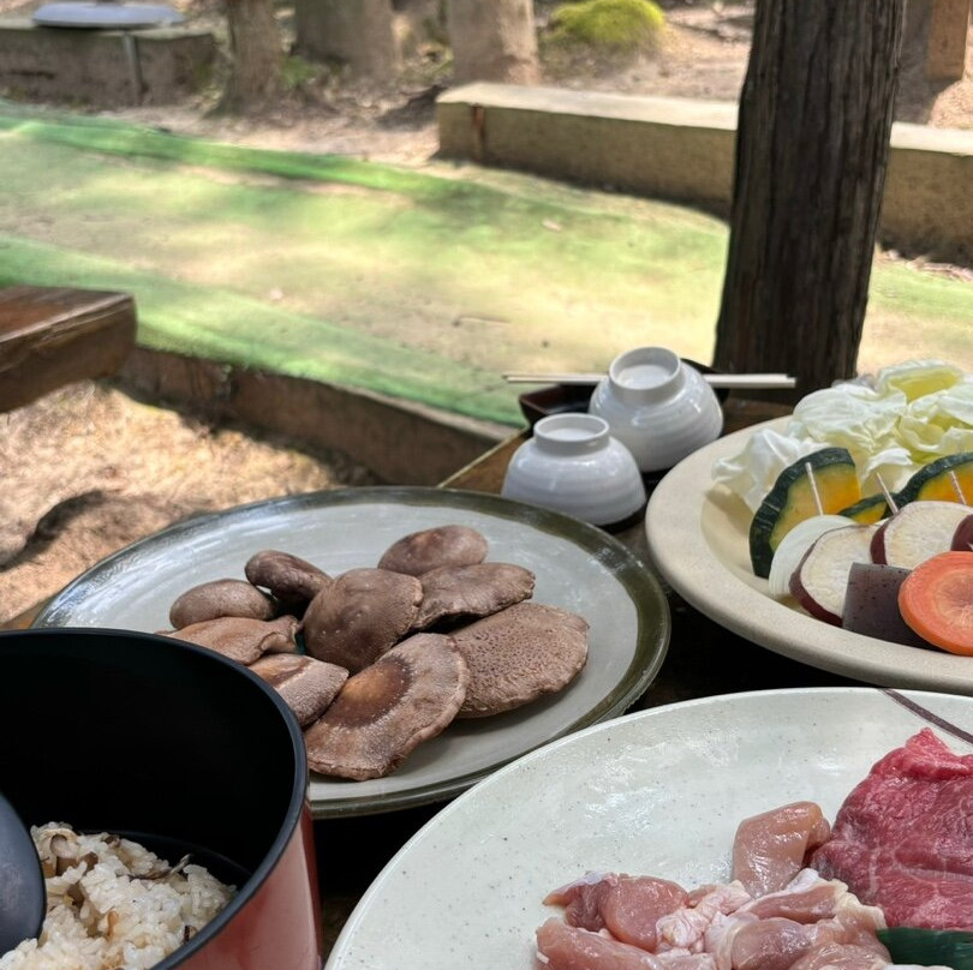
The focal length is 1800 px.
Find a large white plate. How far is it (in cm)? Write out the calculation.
Pixel: (360, 540)
Edge pixels: (91, 569), (663, 651)
Apparent span = √((663 − 91)² + (651 − 569)²) = 578 px
True span ≈ 30.6 cm
Distance from the camera = focal length × true span ÷ apparent span = 1800 × 30.6 ÷ 578 = 95.3 cm
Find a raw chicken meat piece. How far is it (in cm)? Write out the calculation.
Pixel: (620, 905)
Edge pixels: (544, 900), (684, 905)
Apparent span = √((684 − 544)² + (905 − 900)²) = 140 px
True span ≈ 5.7 cm
Distance from the camera = focal length × true span ÷ apparent span = 1800 × 5.7 ÷ 140 = 73.3 cm
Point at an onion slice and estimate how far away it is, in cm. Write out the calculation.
Pixel: (799, 549)
Edge pixels: (768, 585), (828, 515)
Apparent span = √((828 − 768)² + (585 − 515)²) = 92 px
True span ≈ 4.8 cm
Distance from the camera = focal length × true span ÷ apparent span = 1800 × 4.8 ÷ 92 = 93.9 cm
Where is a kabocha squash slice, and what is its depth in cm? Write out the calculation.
Pixel: (801, 500)
Edge pixels: (750, 550), (849, 454)
Apparent span = √((849 − 750)² + (550 − 454)²) = 138 px
True span ≈ 7.6 cm
Distance from the camera = focal length × true span ÷ apparent span = 1800 × 7.6 ÷ 138 = 99.1 cm
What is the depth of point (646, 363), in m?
1.171
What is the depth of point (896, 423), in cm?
104.4
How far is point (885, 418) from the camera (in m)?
1.044
